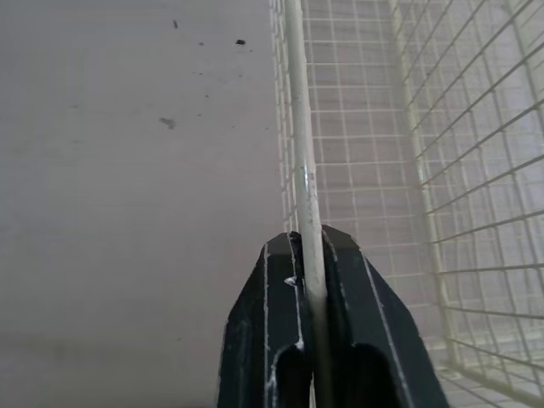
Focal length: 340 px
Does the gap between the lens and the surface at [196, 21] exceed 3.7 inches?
yes

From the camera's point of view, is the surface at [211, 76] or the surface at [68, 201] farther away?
the surface at [211, 76]

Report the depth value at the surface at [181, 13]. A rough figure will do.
8 inches

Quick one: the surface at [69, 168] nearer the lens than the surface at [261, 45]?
yes

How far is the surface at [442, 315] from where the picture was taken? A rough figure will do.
7 inches

